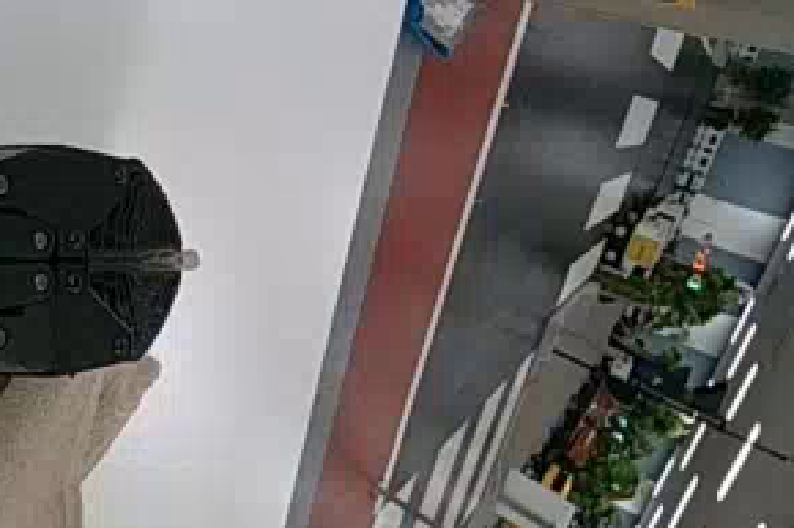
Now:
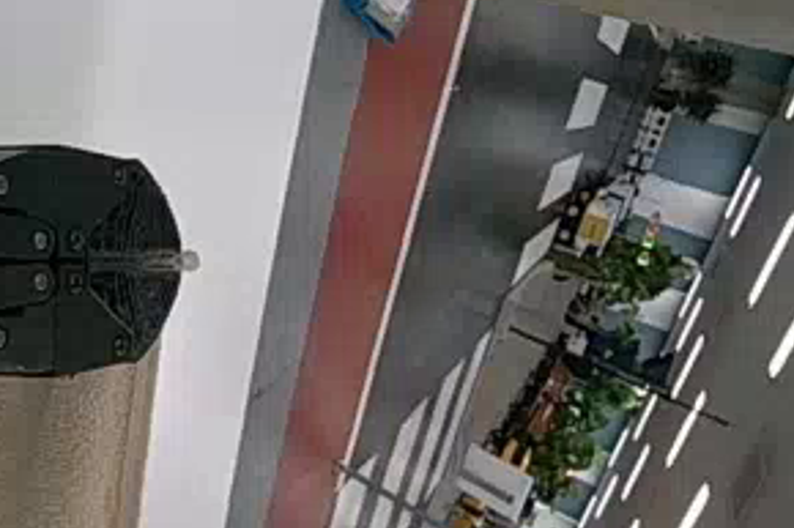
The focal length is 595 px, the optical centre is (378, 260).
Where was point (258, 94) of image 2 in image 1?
[334, 108]
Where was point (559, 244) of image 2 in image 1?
[606, 265]
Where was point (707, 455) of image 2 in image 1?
[762, 490]
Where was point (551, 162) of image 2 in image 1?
[599, 181]
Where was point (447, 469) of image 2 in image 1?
[485, 494]
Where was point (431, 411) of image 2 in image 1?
[471, 433]
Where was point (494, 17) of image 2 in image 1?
[544, 33]
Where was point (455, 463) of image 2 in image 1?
[494, 488]
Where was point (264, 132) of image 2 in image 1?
[338, 151]
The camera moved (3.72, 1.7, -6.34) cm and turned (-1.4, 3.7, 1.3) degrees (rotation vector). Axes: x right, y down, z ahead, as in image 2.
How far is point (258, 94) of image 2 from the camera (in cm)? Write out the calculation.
In image 1: (334, 108)
Lens distortion: small
Without the rotation = (334, 108) rotated by (1.4, -3.7, -1.3) degrees = (291, 93)
Disparity in x = 291 - 258 = 33 px
Pixels from centre = 291 - 378 = -87 px
Depth = (focal length × move right - pixels from centre × move ahead) / disparity = (595 × 3.72 - (-87) × (-6.34)) / 33 = (2213.4 - 551.58) / 33 = 1661.82 / 33 = 50.4 cm
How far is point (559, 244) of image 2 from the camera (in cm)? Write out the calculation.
In image 1: (606, 265)
Lens distortion: small
Without the rotation = (606, 265) rotated by (1.4, -3.7, -1.3) degrees = (563, 246)
Disparity in x = 563 - 559 = 4 px, too small to triangulate
Depth by eye ≈ 887.5 cm
